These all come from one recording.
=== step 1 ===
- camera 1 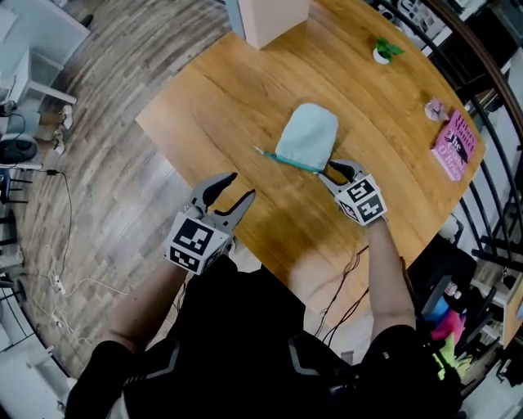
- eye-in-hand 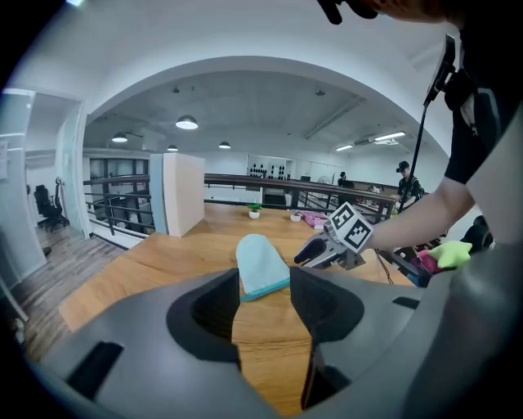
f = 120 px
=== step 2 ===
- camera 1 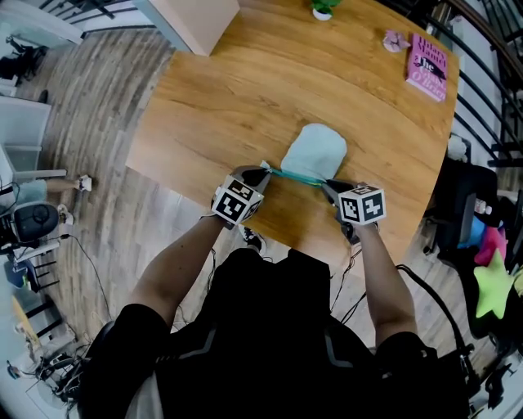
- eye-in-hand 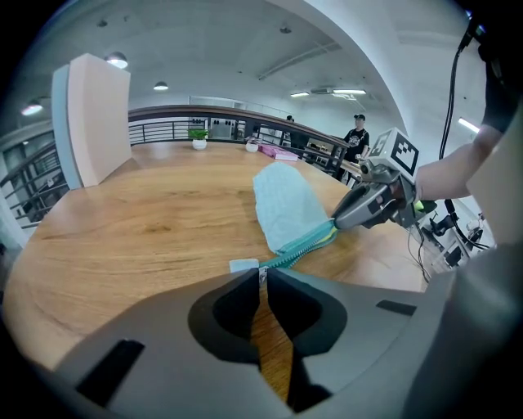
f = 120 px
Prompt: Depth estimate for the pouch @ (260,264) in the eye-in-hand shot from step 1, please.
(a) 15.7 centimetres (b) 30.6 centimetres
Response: b

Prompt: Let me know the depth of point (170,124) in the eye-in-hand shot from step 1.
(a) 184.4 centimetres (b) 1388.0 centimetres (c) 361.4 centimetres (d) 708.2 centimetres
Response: c

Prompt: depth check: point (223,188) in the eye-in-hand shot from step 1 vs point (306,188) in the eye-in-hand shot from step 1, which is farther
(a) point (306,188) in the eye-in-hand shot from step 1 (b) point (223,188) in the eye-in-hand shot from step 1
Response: b

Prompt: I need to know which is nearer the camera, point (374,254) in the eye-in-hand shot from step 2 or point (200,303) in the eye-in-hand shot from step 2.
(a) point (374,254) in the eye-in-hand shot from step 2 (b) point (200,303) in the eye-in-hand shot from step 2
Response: b

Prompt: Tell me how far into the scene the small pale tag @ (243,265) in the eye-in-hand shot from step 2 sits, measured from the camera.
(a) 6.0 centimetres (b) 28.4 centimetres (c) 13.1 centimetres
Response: c

